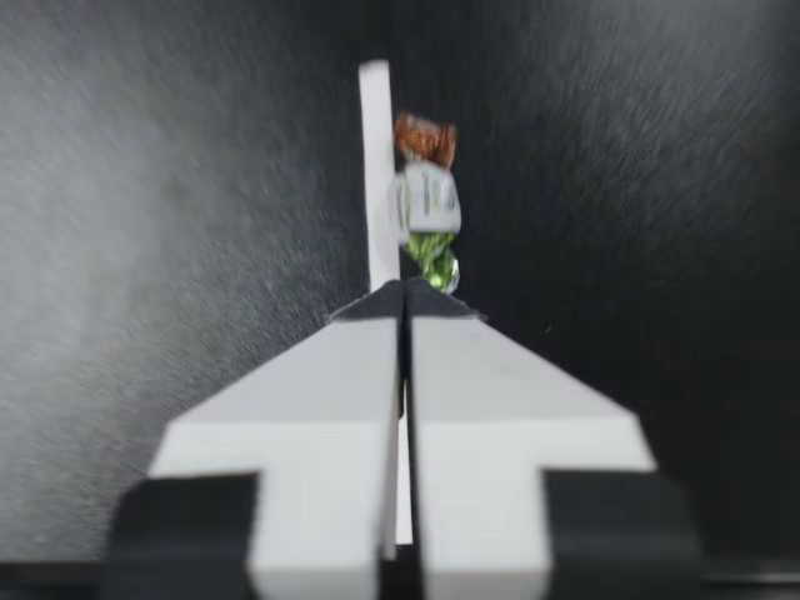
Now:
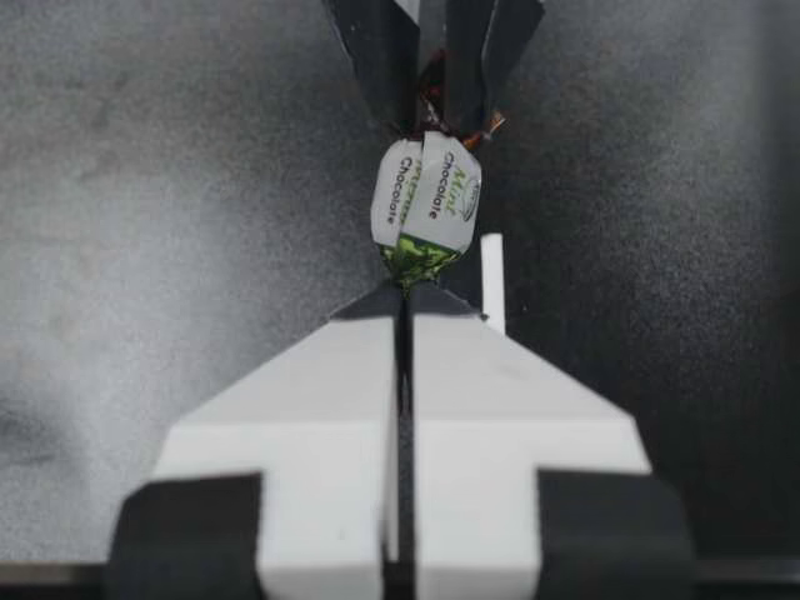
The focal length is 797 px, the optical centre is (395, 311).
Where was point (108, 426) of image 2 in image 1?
out of view
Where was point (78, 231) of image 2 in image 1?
out of view
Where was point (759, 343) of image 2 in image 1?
[761, 211]
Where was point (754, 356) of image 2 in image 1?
[754, 231]
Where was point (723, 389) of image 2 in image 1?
[710, 280]
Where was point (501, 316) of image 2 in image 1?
[389, 190]
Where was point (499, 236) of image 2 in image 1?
[382, 70]
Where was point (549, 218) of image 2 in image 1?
[456, 38]
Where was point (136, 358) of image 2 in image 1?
out of view
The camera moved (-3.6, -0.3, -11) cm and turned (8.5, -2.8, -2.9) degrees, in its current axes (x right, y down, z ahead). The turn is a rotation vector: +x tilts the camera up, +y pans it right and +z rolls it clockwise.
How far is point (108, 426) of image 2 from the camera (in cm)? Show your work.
In image 1: out of view, so can't triangulate
Depth by eye ≈ 35.3 cm
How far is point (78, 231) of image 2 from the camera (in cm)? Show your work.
In image 1: out of view, so can't triangulate
Depth by eye ≈ 37.6 cm
